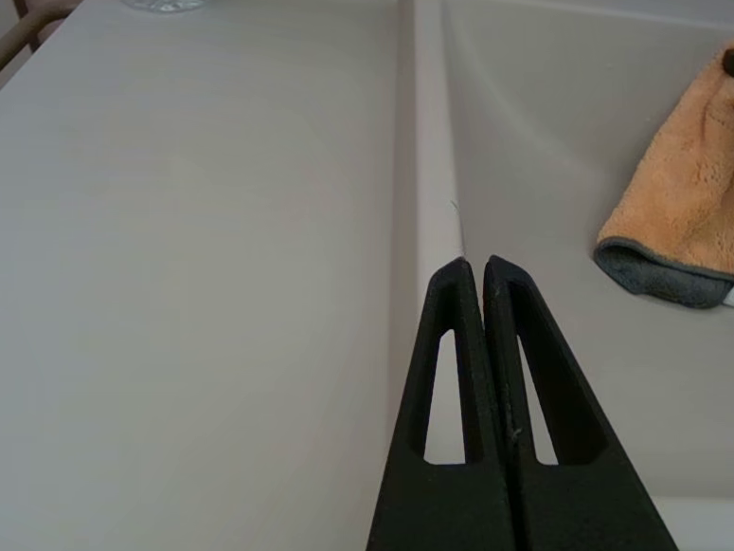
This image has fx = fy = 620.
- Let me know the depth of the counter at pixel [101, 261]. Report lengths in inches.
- Around 10.9 inches
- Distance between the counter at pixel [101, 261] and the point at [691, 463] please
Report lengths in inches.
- Around 11.5 inches
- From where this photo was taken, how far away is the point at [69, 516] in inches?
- Around 7.8 inches
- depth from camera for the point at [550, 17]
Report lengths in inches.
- Around 14.8 inches
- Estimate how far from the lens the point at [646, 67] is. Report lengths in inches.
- Around 15.2 inches
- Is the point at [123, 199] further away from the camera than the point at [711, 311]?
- No
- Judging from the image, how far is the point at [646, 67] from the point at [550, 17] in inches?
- Around 2.8 inches
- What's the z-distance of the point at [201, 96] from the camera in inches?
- Around 14.8 inches
